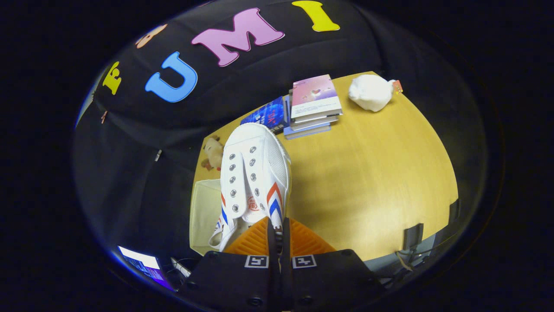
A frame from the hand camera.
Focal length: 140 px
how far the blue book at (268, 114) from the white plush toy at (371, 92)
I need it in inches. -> Around 15.4 inches.
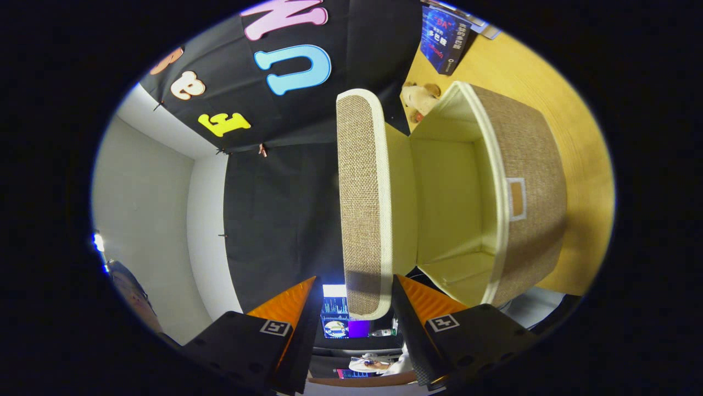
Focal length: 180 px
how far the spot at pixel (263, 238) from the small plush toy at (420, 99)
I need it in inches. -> Around 49.3 inches.
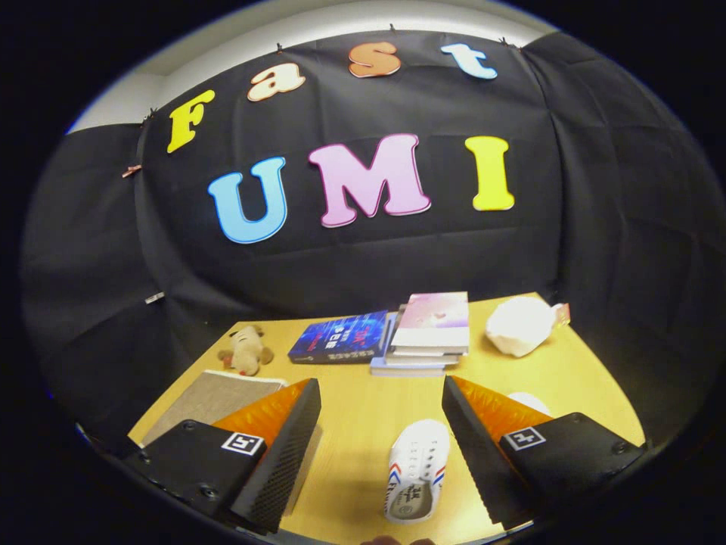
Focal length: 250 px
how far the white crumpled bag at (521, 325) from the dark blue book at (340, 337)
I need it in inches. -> Around 17.2 inches.
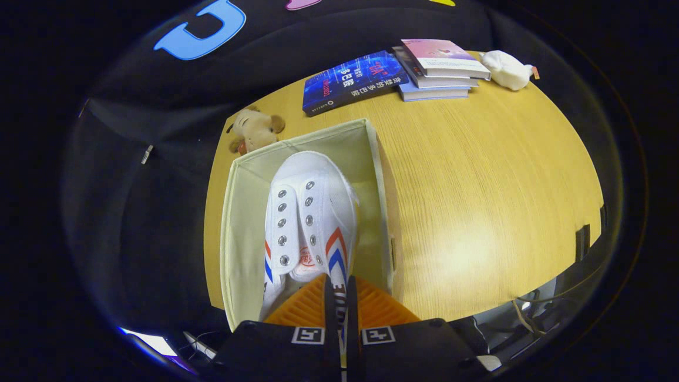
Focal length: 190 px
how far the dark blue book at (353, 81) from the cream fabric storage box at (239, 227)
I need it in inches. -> Around 16.4 inches.
